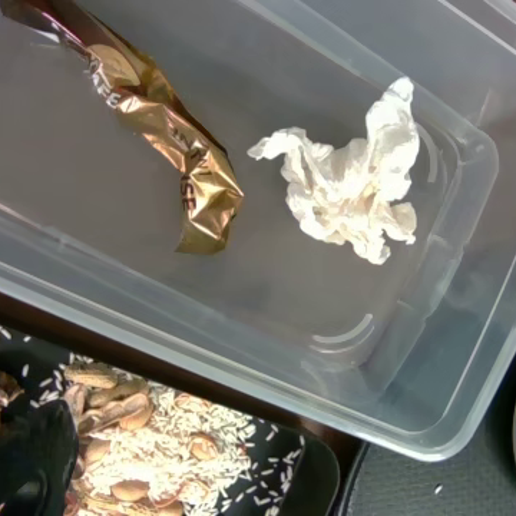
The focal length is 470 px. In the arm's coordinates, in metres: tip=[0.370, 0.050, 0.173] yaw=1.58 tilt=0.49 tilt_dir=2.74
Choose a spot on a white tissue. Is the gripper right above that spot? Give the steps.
White tissue: pixel (347, 181)
Going straight down, the gripper lands at: (238, 313)
Offset right in the picture ≈ 0.052 m
Offset up in the picture ≈ 0.074 m
Picture right, in the arm's axes = (cos(yaw), sin(yaw)) = (cos(1.58), sin(1.58)) = (-0.009, 1.000)
Picture up, in the arm's axes = (-sin(yaw), cos(yaw)) = (-1.000, -0.009)
Move = offset right * picture right + offset up * picture up = 0.052 * (-0.009, 1.000) + 0.074 * (-1.000, -0.009) = (-0.074, 0.051) m
New position = tip + move = (0.370, 0.050) + (-0.074, 0.051) = (0.296, 0.101) m
Length of the move = sqrt((-0.074)^2 + 0.051^2) = 0.090 m
Lined up (within 0.02 m)? 0.090 >= 0.02, so no
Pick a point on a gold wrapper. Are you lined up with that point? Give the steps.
Gold wrapper: pixel (169, 144)
Going straight down, the gripper lands at: (238, 313)
Offset right in the picture ≈ -0.038 m
Offset up in the picture ≈ 0.091 m
Picture right, in the arm's axes = (cos(yaw), sin(yaw)) = (cos(1.58), sin(1.58)) = (-0.009, 1.000)
Picture up, in the arm's axes = (-sin(yaw), cos(yaw)) = (-1.000, -0.009)
Move = offset right * picture right + offset up * picture up = -0.038 * (-0.009, 1.000) + 0.091 * (-1.000, -0.009) = (-0.091, -0.039) m
New position = tip + move = (0.370, 0.050) + (-0.091, -0.039) = (0.279, 0.011) m
Length of the move = sqrt((-0.091)^2 + (-0.039)^2) = 0.099 m
Lined up (within 0.02 m)? 0.099 >= 0.02, so no
